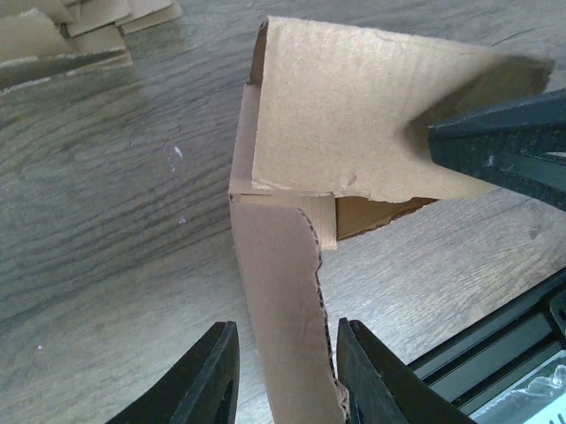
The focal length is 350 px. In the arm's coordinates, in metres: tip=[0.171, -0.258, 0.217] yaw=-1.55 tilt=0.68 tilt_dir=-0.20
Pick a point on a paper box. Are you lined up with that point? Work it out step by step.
Paper box: at (342, 101)
Going straight down, the gripper lands at: (247, 310)
Gap right in the image ~ 0.014 m
Gap up in the image ~ 0.066 m
Image right, in the arm's axes = (cos(yaw), sin(yaw)) = (cos(-1.55), sin(-1.55)) = (0.021, -1.000)
Image up, in the arm's axes = (-sin(yaw), cos(yaw)) = (1.000, 0.021)
Move = gap right * image right + gap up * image up = 0.014 * (0.021, -1.000) + 0.066 * (1.000, 0.021) = (0.066, -0.013) m
New position = tip + move = (0.171, -0.258) + (0.066, -0.013) = (0.237, -0.271) m
Distance to move = sqrt(0.066**2 + (-0.013)**2) = 0.067 m
Lined up (within 0.02 m)? 0.067 >= 0.02, so no
